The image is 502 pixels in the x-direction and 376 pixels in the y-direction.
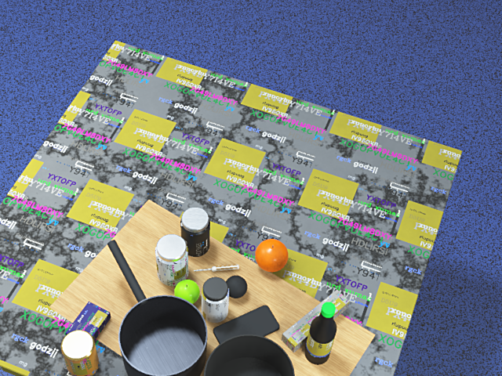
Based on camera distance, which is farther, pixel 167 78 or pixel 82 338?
pixel 167 78

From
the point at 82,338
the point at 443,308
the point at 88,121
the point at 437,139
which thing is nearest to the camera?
the point at 82,338

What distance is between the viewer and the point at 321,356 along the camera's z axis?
1.931 m

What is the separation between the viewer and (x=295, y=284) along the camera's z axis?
2.092m

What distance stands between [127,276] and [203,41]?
1.889 m

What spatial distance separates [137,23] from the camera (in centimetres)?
367.8

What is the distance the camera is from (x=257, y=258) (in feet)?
6.803

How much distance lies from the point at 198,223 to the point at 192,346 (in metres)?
0.295

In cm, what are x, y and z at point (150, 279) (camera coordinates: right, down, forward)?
(-25.2, 22.9, 208.2)

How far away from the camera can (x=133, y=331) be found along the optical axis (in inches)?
77.97

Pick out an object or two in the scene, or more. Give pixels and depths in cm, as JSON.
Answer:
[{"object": "box", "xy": [302, 326], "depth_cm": 198.4}, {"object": "pot", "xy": [160, 331], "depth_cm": 199.5}]

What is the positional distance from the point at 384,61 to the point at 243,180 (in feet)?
5.101

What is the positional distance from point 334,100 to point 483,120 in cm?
61.9

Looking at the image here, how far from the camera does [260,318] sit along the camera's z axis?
6.637 ft

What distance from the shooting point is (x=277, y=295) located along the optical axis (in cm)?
207.1

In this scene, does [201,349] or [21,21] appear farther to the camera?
[21,21]

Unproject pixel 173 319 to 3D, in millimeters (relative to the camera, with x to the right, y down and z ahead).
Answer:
(-187, 320, 2015)

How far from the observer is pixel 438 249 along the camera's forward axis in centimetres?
305.5
